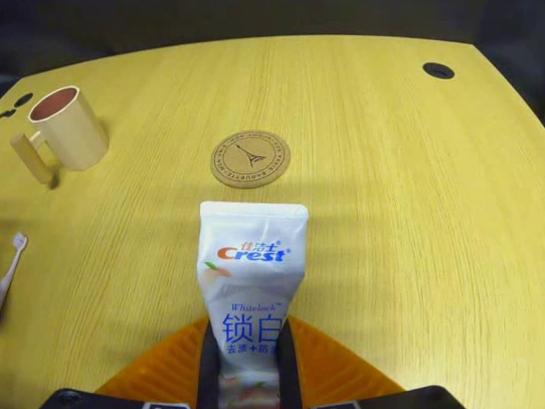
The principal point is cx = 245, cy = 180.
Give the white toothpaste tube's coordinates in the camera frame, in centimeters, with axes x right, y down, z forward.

0.6, 5.2, 11.6

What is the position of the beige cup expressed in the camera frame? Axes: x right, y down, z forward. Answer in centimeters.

-22.3, -8.8, 34.7

